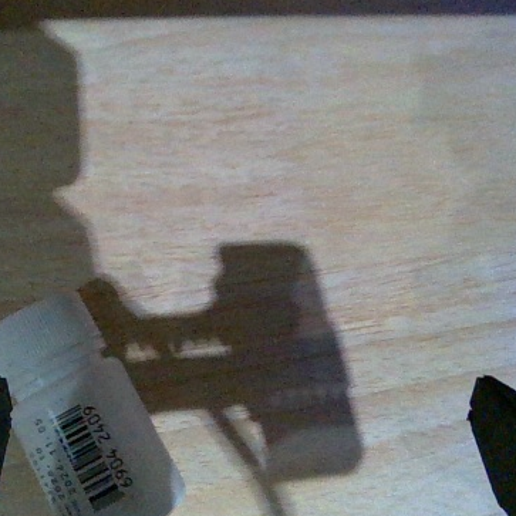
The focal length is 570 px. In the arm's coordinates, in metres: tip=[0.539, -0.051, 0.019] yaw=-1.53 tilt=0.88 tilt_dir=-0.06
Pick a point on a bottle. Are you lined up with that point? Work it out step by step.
Bottle: pixel (84, 442)
Where the gripper would land if lowered vertically: (192, 424)
Gap right in the image ≈ -0.027 m
Gap up in the image ≈ -0.007 m
Image right, in the arm's axes = (cos(yaw), sin(yaw)) = (cos(-1.53), sin(-1.53)) = (0.041, -0.999)
Image up, in the arm's axes = (-sin(yaw), cos(yaw)) = (0.999, 0.041)
Move = gap right × image right + gap up × image up = -0.027 × (0.041, -0.999) + (-0.007) × (0.999, 0.041) = (-0.008, 0.027) m
Goal = tip + move = (0.539, -0.051) + (-0.008, 0.027) = (0.531, -0.024) m
Length of the move = √((-0.008)² + 0.027²) = 0.028 m
Lined up (within 0.02 m)? 0.028 ≥ 0.02, so no
